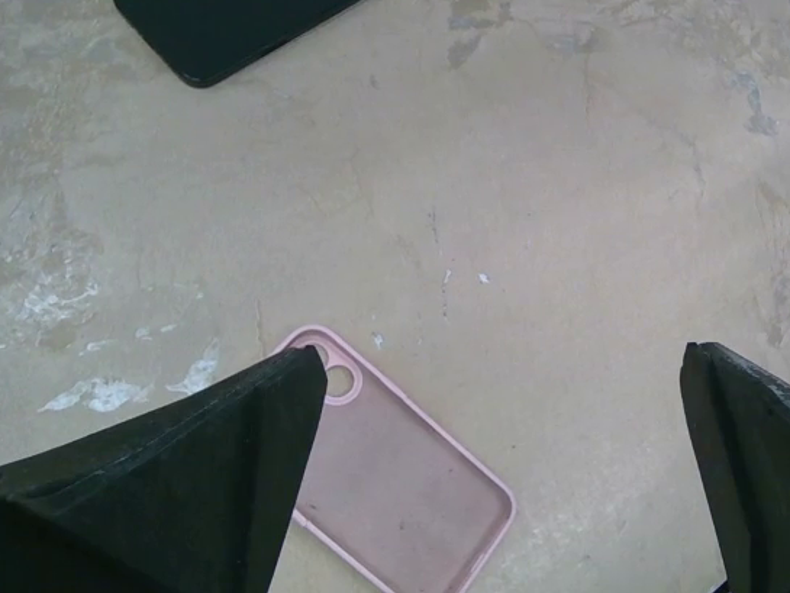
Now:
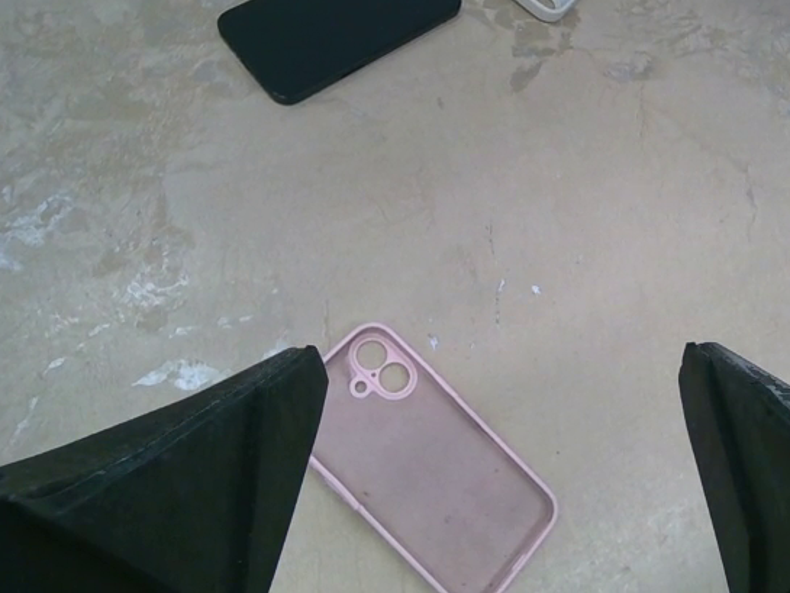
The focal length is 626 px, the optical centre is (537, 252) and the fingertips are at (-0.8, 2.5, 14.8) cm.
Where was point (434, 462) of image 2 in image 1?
[384, 467]
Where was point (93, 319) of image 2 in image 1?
out of view
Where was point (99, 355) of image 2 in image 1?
out of view
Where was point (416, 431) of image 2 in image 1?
[363, 436]
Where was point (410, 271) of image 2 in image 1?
[349, 267]
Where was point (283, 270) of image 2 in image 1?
[207, 272]
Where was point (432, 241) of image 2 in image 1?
[371, 232]
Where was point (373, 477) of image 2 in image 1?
[319, 489]
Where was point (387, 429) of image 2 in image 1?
[332, 437]
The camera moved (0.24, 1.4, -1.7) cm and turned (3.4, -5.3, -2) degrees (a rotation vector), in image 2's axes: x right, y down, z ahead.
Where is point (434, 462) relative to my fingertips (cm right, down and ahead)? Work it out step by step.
In image 1: (384, 467)
Lens distortion: small
With the camera's turn undone = (384, 467) rotated by (-3.4, 5.3, 2) degrees = (433, 500)
Disparity in y = 500 − 462 = 38 px
Pixels from centre = 500 − 252 = 248 px
Depth = (focal length × move down − pixels from centre × move ahead) ÷ disparity = (626 × 1.4 − 248 × (-1.7)) ÷ 38 = (876.4 − (-421.6)) ÷ 38 = 1298 ÷ 38 = 34.2 cm
Right of the camera = (x − centre x) × depth ÷ focal length = (434 − 537) × 34.2 ÷ 626 = -5.6 cm
Down from the camera = (y − centre y) × depth ÷ focal length = (462 − 252) × 34.2 ÷ 626 = 11.5 cm
Offset = (right, down, depth) − fingertips = (-5.6, 11.5, 34.2) − (-0.8, 2.5, 14.8) = (-4.8, 9.0, 19.4) cm
Between the fingers? no
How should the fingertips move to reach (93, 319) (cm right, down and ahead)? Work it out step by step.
In image 1: out of view, so can't triangulate
Estimated depth ≈ 30.7 cm
Right of the camera ≈ -22.1 cm
Down from the camera ≈ 3.3 cm
Offset = (right, down, depth) − fingertips = (-22.1, 3.3, 30.7) − (-0.8, 2.5, 14.8) = (-21.3, 0.8, 15.9) cm
Between the fingers? no
